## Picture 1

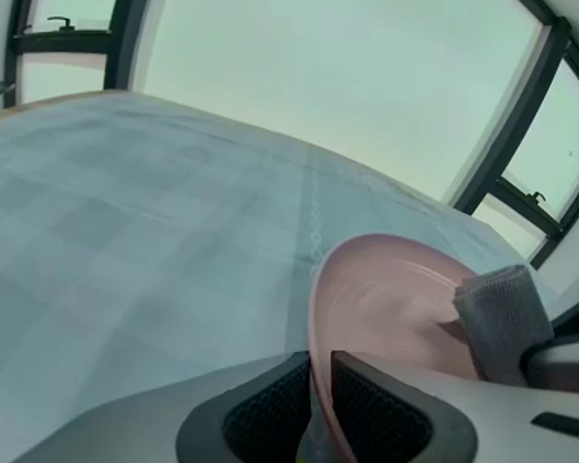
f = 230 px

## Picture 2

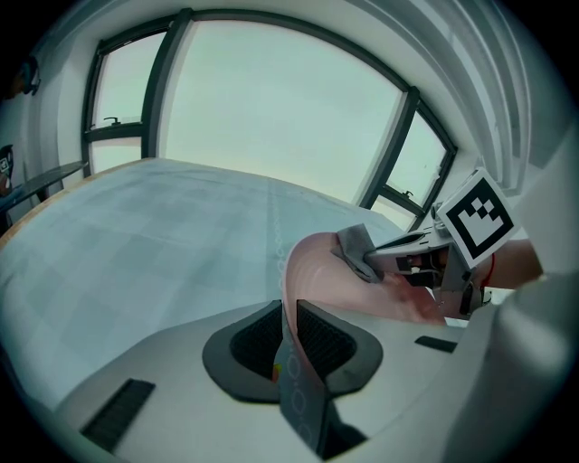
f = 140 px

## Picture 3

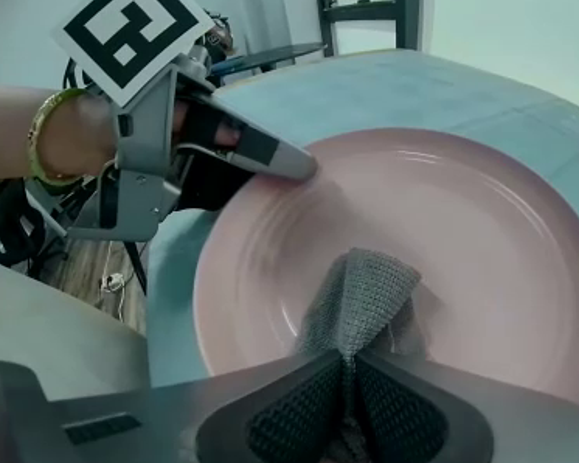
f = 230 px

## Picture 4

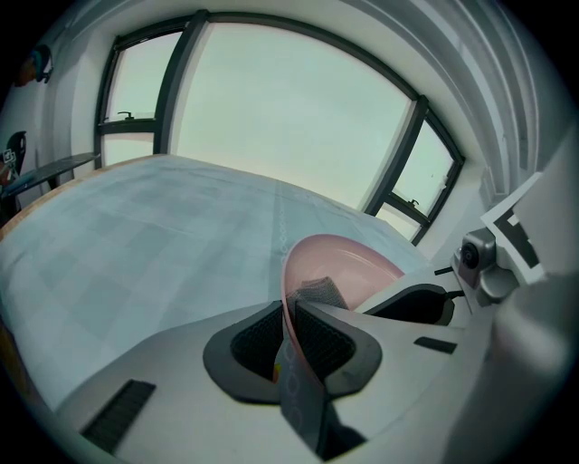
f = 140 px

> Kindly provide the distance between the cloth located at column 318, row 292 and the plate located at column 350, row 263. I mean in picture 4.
Somewhere around 13.0 centimetres.
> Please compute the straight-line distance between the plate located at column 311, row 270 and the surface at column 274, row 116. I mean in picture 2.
90.5 centimetres
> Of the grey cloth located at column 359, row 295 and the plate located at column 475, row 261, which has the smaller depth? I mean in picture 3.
I'd say the grey cloth.
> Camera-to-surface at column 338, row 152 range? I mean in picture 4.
The surface at column 338, row 152 sits about 81.9 centimetres away.
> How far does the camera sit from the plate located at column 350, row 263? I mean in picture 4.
I'd say 21.9 centimetres.
